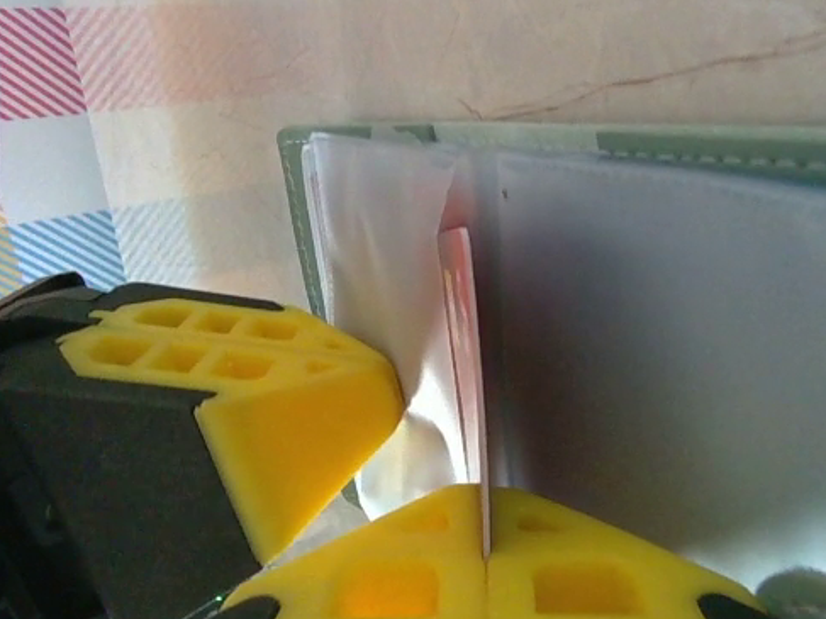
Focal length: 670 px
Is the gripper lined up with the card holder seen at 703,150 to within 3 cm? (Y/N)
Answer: N.
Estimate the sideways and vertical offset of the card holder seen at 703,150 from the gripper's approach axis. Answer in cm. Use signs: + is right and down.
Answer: 2.5, -5.1
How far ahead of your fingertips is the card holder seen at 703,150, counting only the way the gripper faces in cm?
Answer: 0.8
